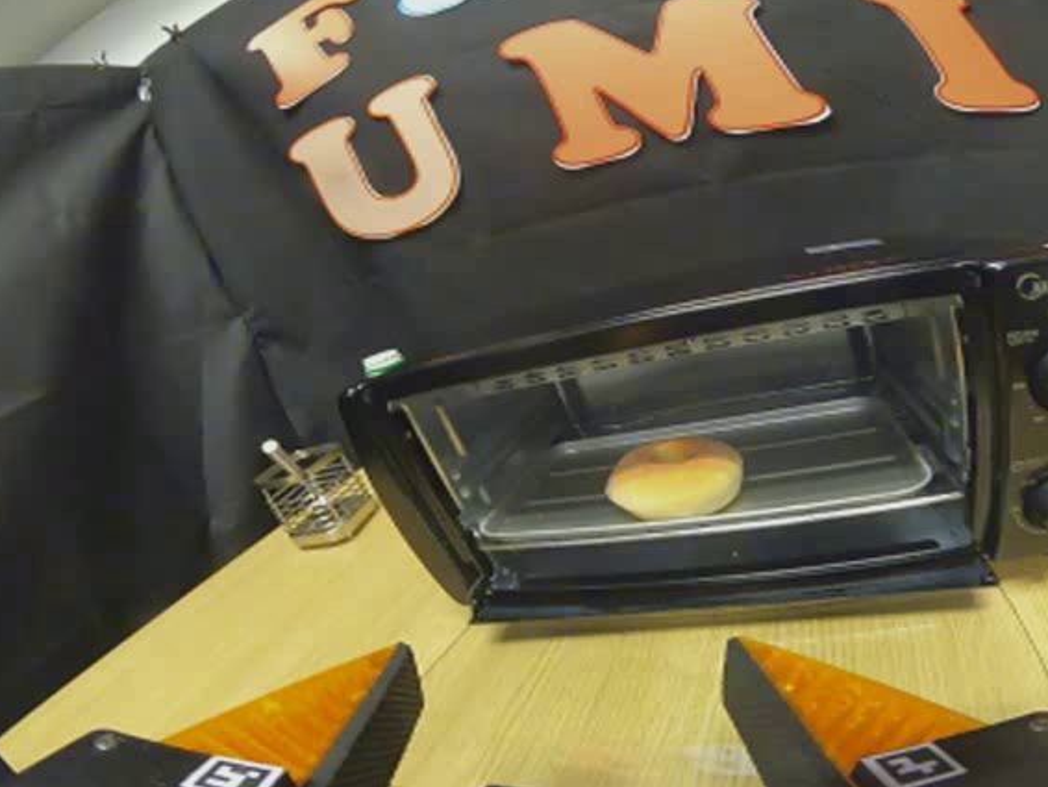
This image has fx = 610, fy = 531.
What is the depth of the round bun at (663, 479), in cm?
31.4
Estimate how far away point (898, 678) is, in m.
0.232
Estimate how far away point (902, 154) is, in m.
0.612
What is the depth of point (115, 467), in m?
0.807
